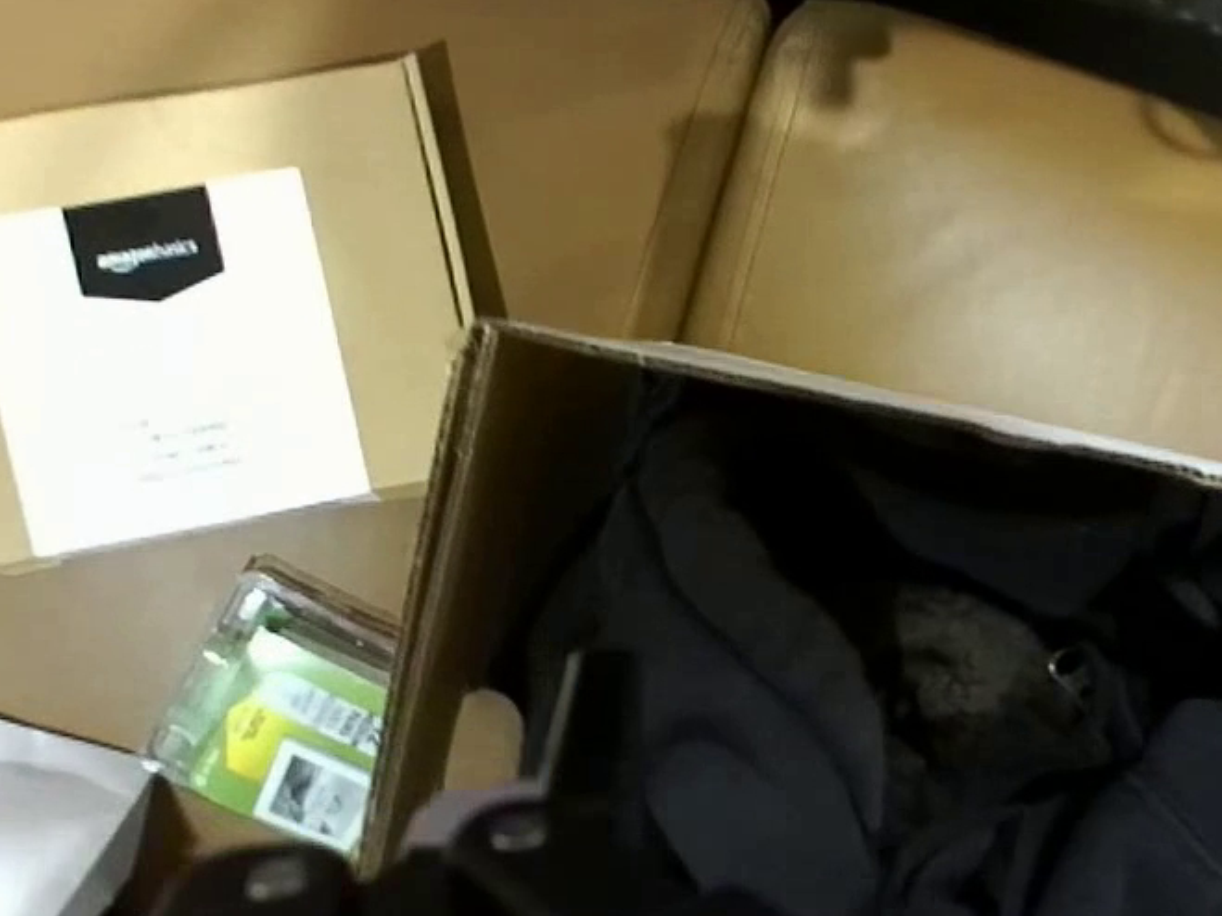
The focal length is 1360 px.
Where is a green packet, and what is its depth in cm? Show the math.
Position in the image: (295, 718)
Opposite edges: (243, 814), (350, 600)
Size in pixels = √((350 - 243)² + (814 - 600)²) = 239 px
True size ≈ 9.5 cm
Depth = focal length · true size / size in pixels = 1360 · 9.5 / 239 = 54.1 cm
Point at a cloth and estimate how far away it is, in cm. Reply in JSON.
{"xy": [759, 733], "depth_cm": 33.8}
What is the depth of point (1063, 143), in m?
0.595
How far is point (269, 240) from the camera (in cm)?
52.2
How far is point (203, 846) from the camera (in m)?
0.560
